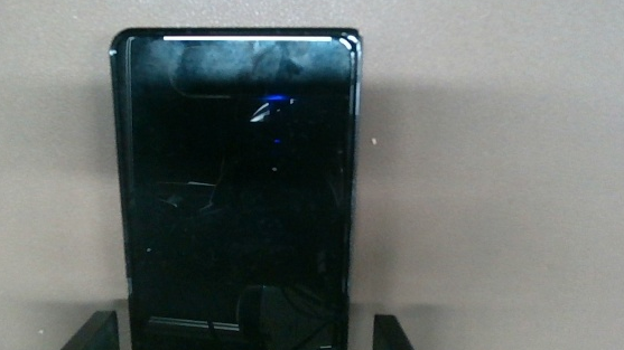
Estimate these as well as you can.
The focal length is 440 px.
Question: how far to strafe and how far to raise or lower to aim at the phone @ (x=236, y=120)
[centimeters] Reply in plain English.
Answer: 0.2 cm left and 7.7 cm up in the end effector's frame.

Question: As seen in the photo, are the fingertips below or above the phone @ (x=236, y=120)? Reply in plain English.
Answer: In the photo, the fingertips are below the phone @ (x=236, y=120).

